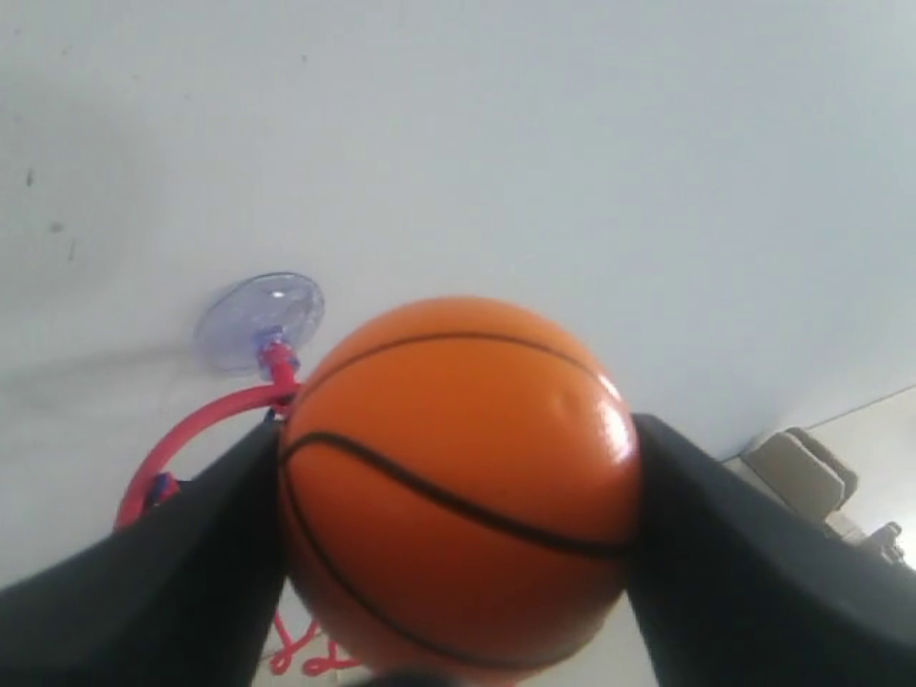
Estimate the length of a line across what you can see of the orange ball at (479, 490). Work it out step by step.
Physical size ≈ 5.2 cm
Edges: (281, 490), (639, 490)
Size in pixels = 639 - 281 = 358 px
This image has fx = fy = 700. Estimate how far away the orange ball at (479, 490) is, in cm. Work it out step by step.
Distance = focal length · physical size / size in pixels = 700 · 5.2 / 358 = 10.2 cm
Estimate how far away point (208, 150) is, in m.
0.156
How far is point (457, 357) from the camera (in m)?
0.102
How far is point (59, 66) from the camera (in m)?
0.129
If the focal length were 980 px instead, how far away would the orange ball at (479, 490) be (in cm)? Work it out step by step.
Distance = focal length · physical size / size in pixels = 980 · 5.2 / 358 = 14.2 cm
